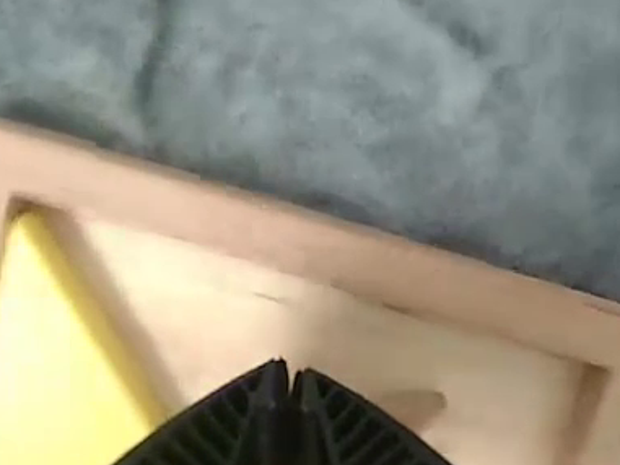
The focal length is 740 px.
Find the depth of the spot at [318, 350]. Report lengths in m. 0.131 m
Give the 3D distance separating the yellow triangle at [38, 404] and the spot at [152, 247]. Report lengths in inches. 1.3 in
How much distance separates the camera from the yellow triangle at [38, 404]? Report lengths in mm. 129 mm
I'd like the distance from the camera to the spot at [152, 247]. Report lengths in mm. 127 mm
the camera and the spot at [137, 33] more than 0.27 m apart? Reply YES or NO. NO
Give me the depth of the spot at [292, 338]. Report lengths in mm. 131 mm
